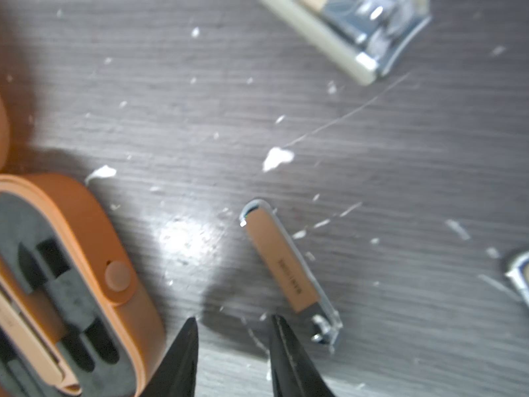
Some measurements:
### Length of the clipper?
2.6 in.

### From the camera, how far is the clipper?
3.5 in.

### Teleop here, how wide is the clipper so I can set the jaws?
0.5 in.

